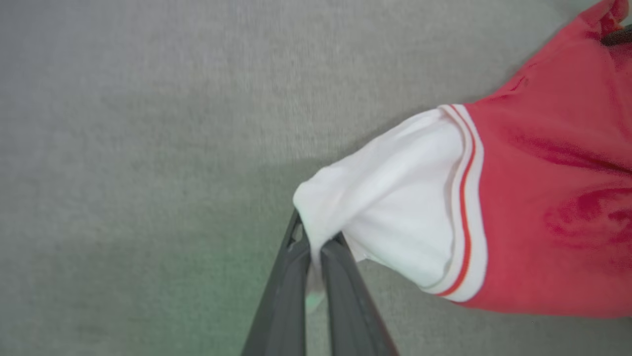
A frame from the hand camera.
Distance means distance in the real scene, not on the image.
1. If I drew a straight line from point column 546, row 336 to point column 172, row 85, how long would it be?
30cm
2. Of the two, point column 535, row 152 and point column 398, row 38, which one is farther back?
Point column 398, row 38
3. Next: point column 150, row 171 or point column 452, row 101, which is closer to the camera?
Point column 150, row 171
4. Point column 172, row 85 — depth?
16cm
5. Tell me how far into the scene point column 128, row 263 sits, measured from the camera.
13cm
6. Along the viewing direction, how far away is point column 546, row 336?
15cm
